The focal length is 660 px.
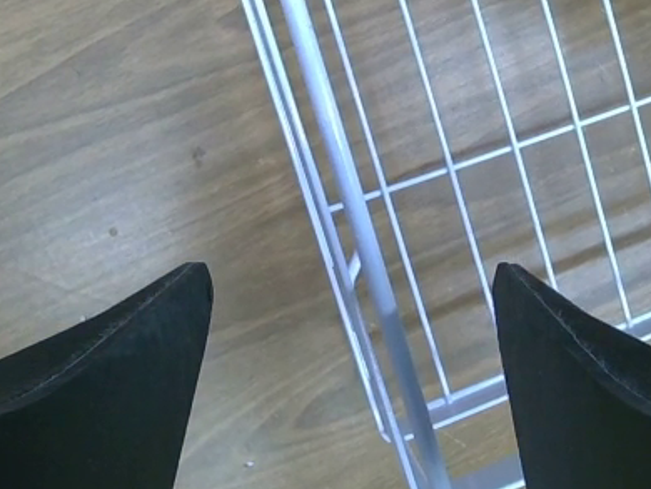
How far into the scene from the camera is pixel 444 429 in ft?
0.999

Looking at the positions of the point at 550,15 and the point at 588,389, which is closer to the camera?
the point at 588,389

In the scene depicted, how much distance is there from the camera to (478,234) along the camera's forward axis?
0.293m

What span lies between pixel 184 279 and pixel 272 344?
0.157 metres

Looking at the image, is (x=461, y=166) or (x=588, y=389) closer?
(x=588, y=389)

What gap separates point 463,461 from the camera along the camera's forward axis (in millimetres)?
308

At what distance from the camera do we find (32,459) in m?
0.080

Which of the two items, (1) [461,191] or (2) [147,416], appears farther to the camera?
(1) [461,191]

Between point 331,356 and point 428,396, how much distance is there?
0.163ft

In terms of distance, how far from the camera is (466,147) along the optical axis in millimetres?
287

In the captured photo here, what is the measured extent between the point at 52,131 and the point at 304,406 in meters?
0.156

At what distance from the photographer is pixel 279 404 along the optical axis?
294 mm

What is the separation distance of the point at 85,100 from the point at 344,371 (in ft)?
0.517

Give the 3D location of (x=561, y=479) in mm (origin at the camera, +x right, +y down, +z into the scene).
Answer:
(36, 36, 100)

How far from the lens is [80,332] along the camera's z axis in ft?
0.349

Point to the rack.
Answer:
(322, 105)

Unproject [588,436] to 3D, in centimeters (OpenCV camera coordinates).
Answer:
(3.5, 2.5, 8.6)

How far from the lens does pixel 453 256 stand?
0.962 feet
